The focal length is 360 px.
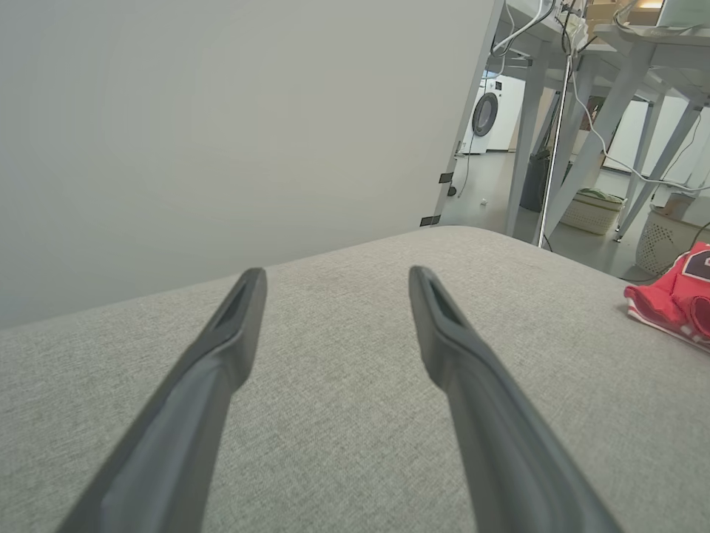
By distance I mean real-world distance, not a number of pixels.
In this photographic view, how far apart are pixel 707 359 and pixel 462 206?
179.4 cm

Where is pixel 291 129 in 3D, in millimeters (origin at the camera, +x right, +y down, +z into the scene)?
(-87, -189, 486)

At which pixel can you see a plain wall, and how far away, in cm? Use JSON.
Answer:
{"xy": [146, 134], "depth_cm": 37.7}

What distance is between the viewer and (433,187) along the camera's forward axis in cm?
74.3

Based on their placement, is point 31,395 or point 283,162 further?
point 283,162

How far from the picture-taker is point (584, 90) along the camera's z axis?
3.881ft

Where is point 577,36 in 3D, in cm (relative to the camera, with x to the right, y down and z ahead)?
(63.2, -65.2, 102.5)

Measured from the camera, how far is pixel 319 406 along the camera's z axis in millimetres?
183

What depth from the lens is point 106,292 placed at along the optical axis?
16.71 inches

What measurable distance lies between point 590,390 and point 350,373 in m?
0.154

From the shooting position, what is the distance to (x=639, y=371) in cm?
27.0

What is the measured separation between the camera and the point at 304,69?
458mm

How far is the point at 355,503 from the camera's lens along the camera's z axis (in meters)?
0.143

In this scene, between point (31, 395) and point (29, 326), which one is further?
point (29, 326)

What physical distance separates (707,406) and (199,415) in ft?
1.080

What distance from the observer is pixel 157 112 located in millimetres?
374

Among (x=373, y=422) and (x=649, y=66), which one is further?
(x=649, y=66)

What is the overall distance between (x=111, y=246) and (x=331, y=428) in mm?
380
